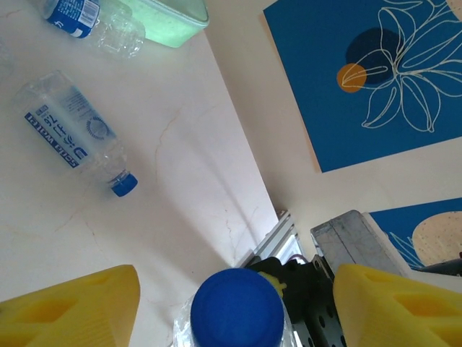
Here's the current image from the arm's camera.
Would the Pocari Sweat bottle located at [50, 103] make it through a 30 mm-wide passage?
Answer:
No
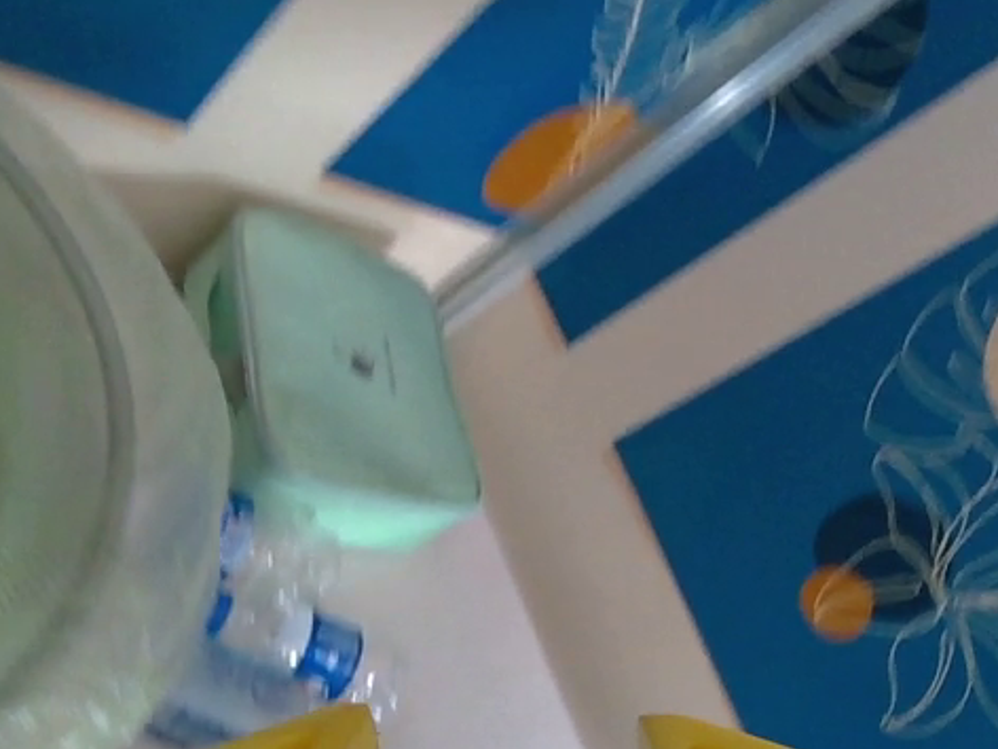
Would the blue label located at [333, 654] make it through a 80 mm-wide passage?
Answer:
Yes
